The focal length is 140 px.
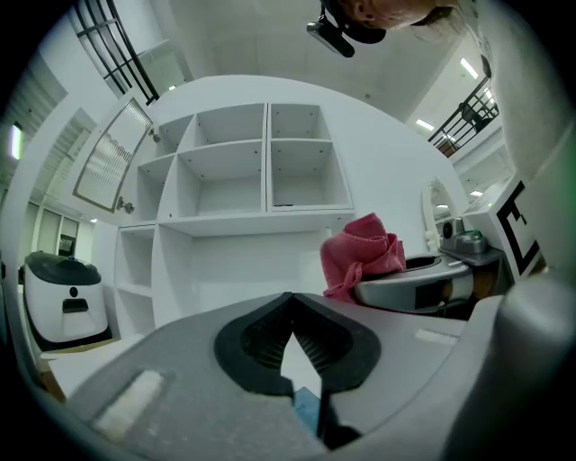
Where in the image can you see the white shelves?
[274,163]

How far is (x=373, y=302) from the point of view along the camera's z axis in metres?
0.10

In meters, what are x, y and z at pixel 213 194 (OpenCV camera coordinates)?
(-0.398, -0.177, 0.655)

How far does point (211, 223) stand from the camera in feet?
1.37

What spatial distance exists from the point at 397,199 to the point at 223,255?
104.5cm

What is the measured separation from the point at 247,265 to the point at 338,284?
0.56 meters

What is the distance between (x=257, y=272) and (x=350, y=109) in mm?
1518

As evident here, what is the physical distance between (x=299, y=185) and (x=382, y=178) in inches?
22.00

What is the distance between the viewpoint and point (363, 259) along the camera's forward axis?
10.6cm

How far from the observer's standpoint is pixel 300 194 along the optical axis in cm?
67.3

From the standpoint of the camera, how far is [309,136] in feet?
2.43

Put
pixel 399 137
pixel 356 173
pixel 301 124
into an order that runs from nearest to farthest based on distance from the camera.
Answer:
pixel 301 124 < pixel 356 173 < pixel 399 137

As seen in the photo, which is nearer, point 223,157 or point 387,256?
point 387,256

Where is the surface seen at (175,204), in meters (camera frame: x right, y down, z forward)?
(-0.468, -0.096, 0.459)

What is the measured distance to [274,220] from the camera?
16.92 inches

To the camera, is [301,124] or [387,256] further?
[301,124]

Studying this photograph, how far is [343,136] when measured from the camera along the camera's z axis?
0.83 meters

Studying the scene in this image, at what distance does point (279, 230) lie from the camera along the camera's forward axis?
23.33 inches
